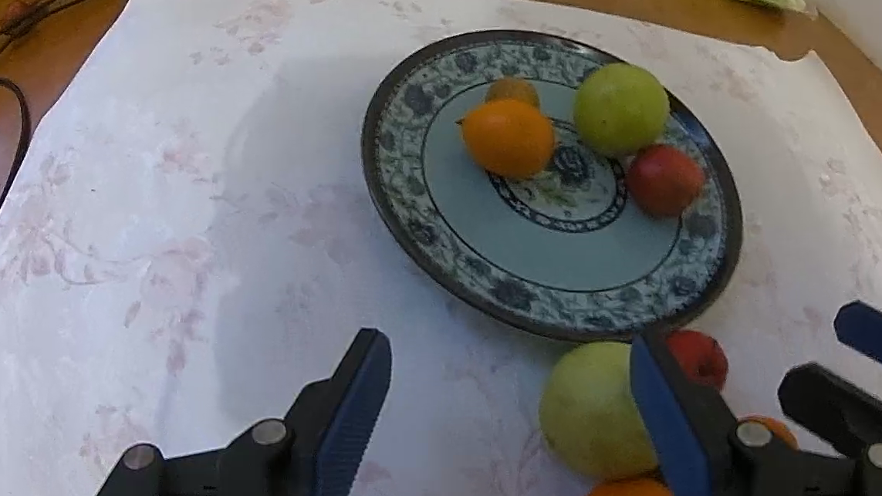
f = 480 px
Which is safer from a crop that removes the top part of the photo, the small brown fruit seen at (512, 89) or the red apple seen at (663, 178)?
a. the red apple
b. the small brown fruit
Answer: a. the red apple
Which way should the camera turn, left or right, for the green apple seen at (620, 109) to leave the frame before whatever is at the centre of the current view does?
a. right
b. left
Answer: b. left
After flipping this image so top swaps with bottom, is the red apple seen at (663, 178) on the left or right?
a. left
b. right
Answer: b. right
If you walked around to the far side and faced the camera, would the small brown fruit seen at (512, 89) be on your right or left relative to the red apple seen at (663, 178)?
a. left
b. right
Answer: b. right
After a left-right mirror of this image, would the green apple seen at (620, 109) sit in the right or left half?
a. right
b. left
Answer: b. left
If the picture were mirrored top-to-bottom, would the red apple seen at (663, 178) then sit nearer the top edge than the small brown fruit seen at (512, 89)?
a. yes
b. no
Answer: a. yes
